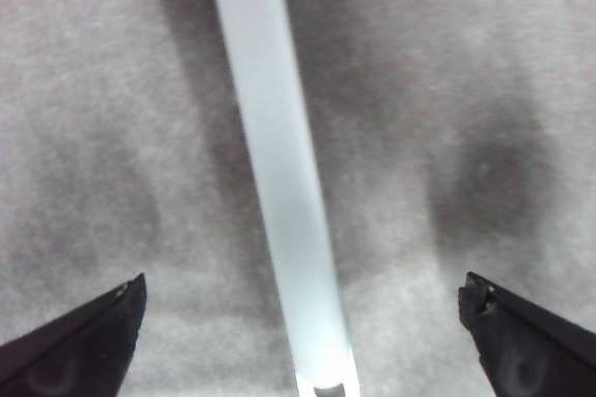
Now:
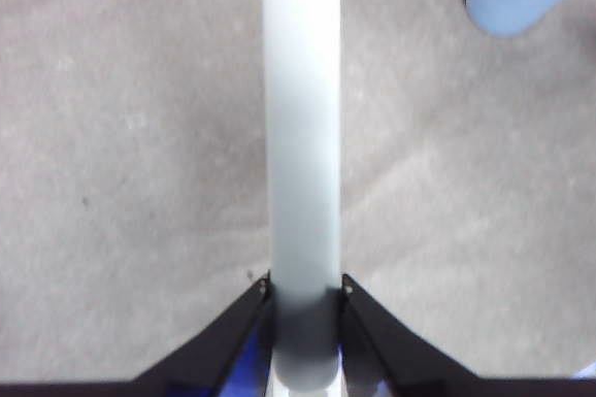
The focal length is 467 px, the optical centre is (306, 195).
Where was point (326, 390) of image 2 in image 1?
moved
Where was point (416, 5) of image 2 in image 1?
out of view
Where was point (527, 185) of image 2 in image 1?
out of view
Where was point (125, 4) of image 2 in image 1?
out of view
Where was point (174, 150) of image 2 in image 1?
[54, 111]
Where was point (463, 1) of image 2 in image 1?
out of view
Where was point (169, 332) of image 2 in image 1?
out of view
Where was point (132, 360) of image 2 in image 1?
out of view
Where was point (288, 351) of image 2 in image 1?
moved
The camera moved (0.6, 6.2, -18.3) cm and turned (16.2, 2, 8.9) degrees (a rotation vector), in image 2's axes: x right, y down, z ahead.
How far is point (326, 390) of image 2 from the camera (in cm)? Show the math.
Same point in image 1: it moved, so can't triangulate
Depth by eye ≈ 12.2 cm
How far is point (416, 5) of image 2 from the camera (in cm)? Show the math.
Same point in image 1: out of view, so can't triangulate
Depth by eye ≈ 37.8 cm
